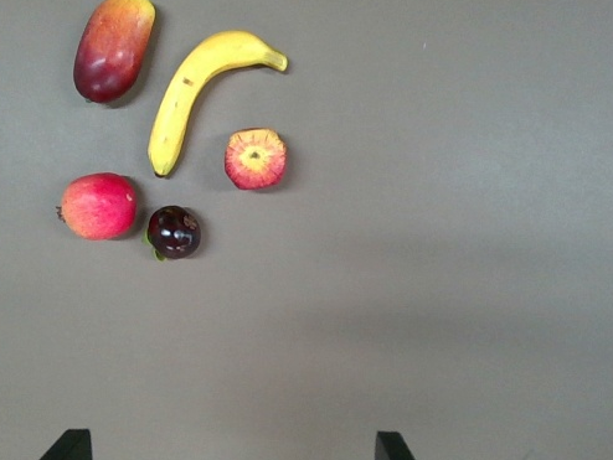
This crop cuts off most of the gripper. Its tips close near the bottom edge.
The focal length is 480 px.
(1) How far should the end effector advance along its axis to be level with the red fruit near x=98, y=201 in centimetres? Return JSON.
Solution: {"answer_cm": 34.9}
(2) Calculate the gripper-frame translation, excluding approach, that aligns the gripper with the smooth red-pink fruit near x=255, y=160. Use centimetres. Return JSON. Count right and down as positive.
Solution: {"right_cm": 0.1, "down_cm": -15.0}
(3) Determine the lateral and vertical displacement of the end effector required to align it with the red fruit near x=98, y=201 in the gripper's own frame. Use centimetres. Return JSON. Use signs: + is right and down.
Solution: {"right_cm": -16.3, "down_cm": -10.8}
